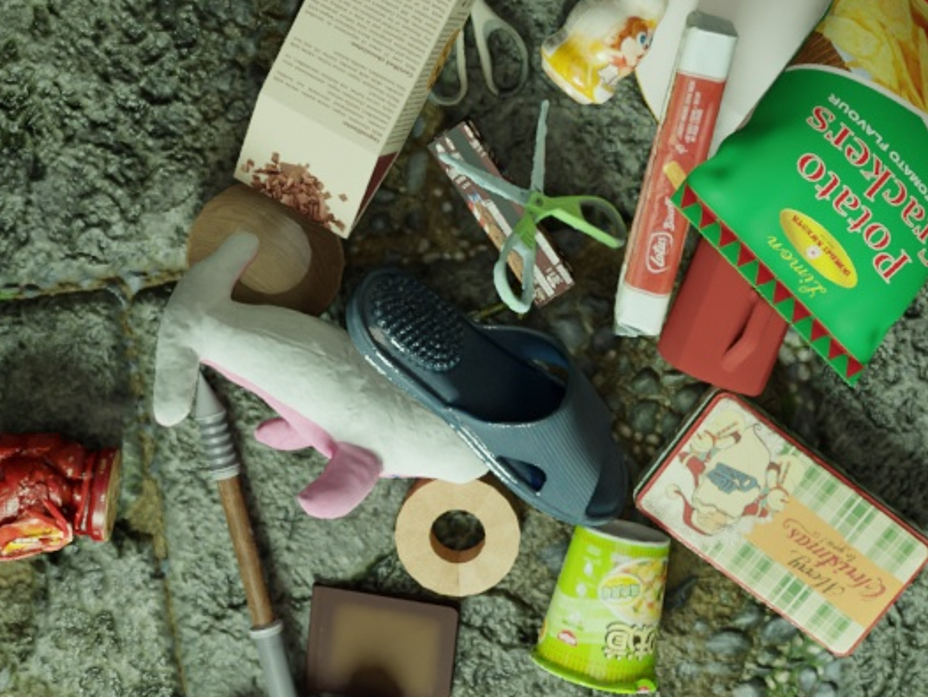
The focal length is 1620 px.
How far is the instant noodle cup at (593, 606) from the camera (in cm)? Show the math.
Opposite edges: (611, 519), (611, 693)
True size across the line of sight: about 12.9 cm
Size in pixels = 693 - 519 = 174 px
Distance from the camera = focal length * true size / size in pixels = 1620 * 12.9 / 174 = 120.1 cm
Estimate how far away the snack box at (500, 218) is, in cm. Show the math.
Opposite edges: (453, 126), (555, 298)
True size across the line of sight: about 14.5 cm
Size in pixels = sqrt((555 - 453)^2 + (298 - 126)^2) = 200 px
Distance from the camera = focal length * true size / size in pixels = 1620 * 14.5 / 200 = 117.5 cm
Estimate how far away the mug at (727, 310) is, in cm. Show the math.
Opposite edges: (723, 257), (675, 368)
True size across the line of sight: about 8.6 cm
Size in pixels = sqrt((723 - 675)^2 + (368 - 257)^2) = 121 px
Distance from the camera = focal length * true size / size in pixels = 1620 * 8.6 / 121 = 115.1 cm
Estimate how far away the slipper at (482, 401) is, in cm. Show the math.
Opposite edges: (366, 275), (625, 509)
True size across the line of sight: about 24.6 cm
Size in pixels = sqrt((625 - 366)^2 + (509 - 275)^2) = 349 px
Distance from the camera = focal length * true size / size in pixels = 1620 * 24.6 / 349 = 114.2 cm
